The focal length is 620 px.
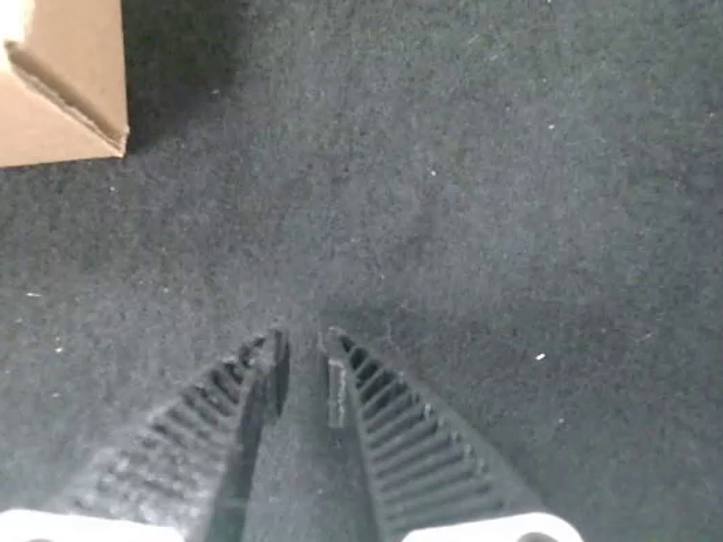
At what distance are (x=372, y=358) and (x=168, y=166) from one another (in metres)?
0.069

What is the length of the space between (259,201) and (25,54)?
6.1 centimetres

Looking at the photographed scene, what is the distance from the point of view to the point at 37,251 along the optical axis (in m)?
0.143

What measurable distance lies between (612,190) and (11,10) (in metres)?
0.126

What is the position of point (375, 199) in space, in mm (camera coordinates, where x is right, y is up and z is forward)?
(3, 17, 145)

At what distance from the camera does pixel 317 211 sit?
145 millimetres

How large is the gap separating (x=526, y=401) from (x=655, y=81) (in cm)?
8.0

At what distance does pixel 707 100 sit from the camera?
0.146 meters

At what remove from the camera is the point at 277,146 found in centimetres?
14.5

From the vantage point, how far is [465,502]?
0.087m

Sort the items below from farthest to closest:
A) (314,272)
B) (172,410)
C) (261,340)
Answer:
(314,272) → (261,340) → (172,410)

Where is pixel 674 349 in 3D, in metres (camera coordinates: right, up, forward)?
(0.071, -0.018, 0.144)

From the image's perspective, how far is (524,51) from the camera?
148mm

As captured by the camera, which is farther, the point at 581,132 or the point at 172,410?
the point at 581,132

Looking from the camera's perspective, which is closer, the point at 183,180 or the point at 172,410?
the point at 172,410

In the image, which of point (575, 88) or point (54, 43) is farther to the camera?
point (575, 88)

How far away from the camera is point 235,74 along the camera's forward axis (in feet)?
0.479

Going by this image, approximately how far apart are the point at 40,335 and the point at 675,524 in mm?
149

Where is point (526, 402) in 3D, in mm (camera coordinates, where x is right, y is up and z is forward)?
(37, -30, 144)

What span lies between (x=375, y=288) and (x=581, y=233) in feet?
0.162

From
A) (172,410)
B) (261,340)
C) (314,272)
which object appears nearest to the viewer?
(172,410)

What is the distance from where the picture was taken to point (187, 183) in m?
0.145

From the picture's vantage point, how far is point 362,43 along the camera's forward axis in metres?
0.147
